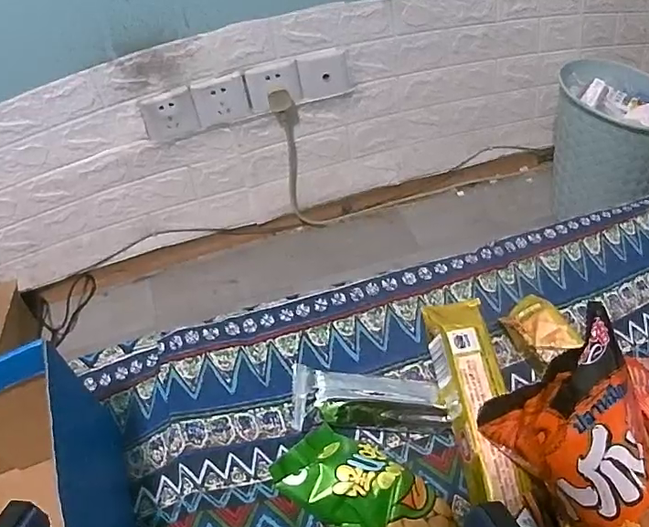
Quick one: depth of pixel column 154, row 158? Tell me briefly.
88.8 cm or so.
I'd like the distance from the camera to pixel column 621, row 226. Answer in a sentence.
The depth is 46.4 cm.
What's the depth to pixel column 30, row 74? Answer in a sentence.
The depth is 72.1 cm.
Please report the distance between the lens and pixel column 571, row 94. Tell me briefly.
Looks like 83.1 cm.
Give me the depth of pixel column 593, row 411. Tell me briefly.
25.0 cm from the camera.
